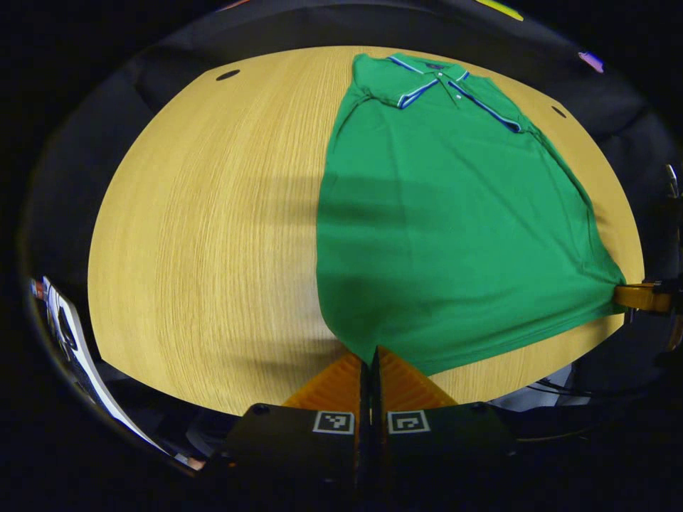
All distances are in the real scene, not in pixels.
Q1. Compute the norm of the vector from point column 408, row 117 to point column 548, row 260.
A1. Estimated: 10.6 inches.

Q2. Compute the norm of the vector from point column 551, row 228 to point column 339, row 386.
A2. Estimated: 11.7 inches.

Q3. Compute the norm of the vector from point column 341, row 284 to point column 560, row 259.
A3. Estimated: 10.3 inches.

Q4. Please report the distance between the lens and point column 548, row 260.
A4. Somewhere near 7.1 inches.

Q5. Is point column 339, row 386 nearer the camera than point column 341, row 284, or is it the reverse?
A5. Going with point column 339, row 386.

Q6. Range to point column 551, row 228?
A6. Somewhere near 7.4 inches.

